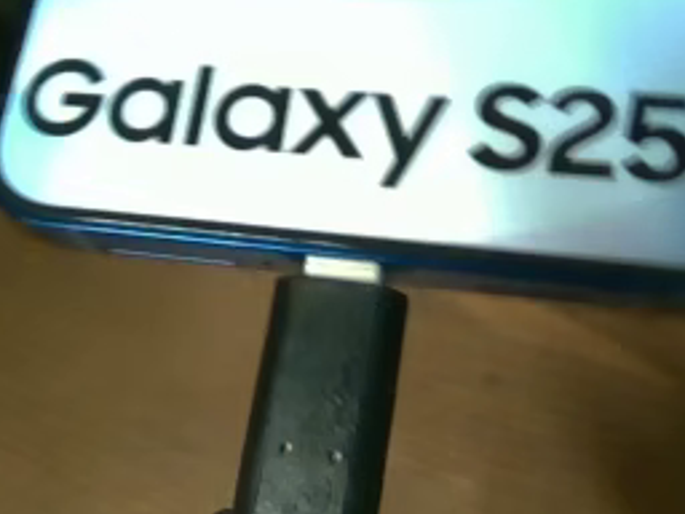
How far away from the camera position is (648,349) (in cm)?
29.1

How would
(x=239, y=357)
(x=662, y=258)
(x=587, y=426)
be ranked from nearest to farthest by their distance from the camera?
(x=662, y=258) < (x=587, y=426) < (x=239, y=357)

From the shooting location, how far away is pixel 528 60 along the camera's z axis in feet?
0.27

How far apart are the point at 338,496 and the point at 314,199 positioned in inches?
1.02

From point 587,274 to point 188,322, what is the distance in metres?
0.25

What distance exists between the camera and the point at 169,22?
0.09m

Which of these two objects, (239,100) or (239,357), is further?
(239,357)

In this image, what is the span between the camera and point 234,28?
0.09 m

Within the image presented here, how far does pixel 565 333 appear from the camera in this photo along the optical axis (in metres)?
0.30

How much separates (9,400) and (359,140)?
10.39 inches

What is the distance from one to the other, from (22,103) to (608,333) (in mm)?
246

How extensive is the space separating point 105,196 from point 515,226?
0.122 ft

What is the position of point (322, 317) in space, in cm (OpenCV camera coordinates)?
(-0.2, 0.5, 7.9)

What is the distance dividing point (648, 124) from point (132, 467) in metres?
0.25

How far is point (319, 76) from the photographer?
0.08 metres

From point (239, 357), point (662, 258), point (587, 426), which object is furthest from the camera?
point (239, 357)

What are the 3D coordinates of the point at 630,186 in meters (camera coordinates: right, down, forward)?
(0.024, -0.006, 0.077)

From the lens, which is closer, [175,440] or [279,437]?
[279,437]

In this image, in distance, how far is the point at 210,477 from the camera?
0.931 feet

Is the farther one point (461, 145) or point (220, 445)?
point (220, 445)

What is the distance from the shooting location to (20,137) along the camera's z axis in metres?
0.08

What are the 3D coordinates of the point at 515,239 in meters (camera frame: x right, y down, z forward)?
(0.015, -0.001, 0.076)

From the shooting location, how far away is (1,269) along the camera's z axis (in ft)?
1.09
